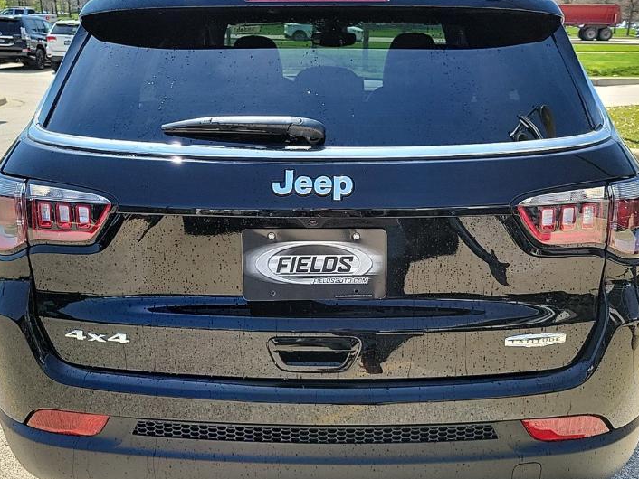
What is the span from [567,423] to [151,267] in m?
1.24

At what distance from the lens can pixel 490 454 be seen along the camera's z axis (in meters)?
2.01

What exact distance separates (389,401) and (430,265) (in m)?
0.39

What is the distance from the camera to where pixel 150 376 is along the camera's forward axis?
2.00 metres

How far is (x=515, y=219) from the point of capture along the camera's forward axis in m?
1.95

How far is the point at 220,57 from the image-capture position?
2244mm

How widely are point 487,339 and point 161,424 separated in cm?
93

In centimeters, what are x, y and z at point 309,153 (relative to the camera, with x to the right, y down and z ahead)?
(-3, -23, 198)

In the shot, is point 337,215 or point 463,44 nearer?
point 337,215

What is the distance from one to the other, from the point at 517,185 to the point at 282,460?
3.24 feet

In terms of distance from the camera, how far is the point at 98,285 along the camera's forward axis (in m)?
2.00

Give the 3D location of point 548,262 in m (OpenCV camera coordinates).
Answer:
(0.62, 0.06, 1.96)

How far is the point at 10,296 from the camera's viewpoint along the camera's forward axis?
2.08m

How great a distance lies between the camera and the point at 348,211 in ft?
6.27

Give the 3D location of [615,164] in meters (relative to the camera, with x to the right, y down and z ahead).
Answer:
(0.83, -0.21, 2.05)

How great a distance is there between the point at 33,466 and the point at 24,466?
61 millimetres

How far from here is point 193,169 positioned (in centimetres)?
197

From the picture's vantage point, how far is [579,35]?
17.5ft

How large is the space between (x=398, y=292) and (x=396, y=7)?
87cm
